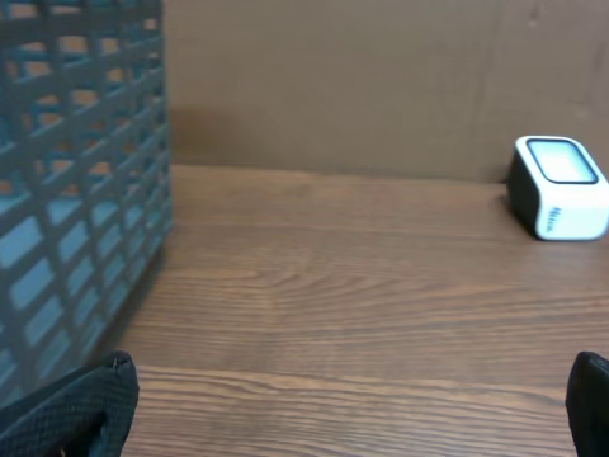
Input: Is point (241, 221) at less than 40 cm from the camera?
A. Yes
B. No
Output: B
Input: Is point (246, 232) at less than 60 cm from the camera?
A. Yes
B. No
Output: A
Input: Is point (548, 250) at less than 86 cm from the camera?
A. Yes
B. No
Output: A
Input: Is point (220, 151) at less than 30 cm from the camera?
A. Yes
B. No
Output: B
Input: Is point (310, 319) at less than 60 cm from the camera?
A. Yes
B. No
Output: A
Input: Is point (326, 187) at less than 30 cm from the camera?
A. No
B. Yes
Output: A
